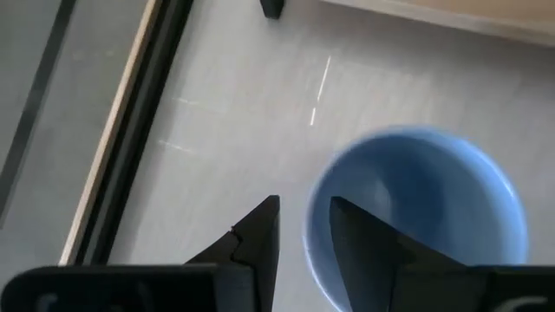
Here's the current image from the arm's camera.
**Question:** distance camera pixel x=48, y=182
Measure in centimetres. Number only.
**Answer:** 112.0

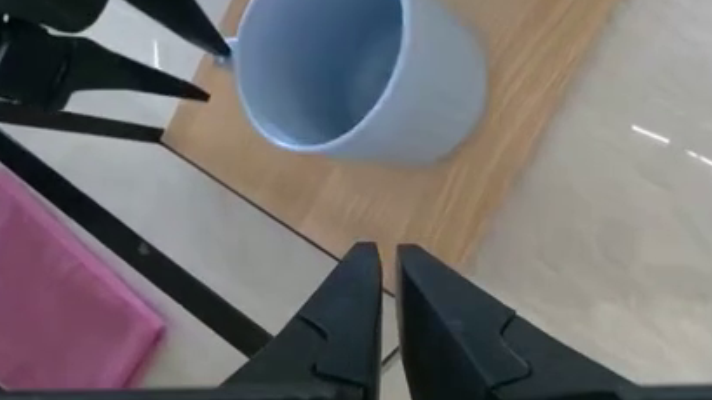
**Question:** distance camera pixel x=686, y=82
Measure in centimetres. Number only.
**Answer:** 29.9

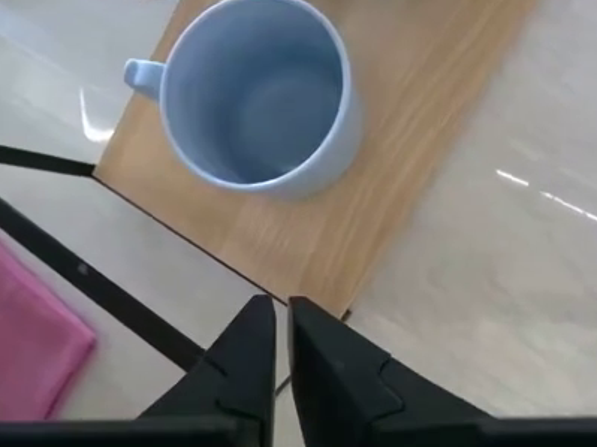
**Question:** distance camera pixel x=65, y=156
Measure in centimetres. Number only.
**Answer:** 39.1

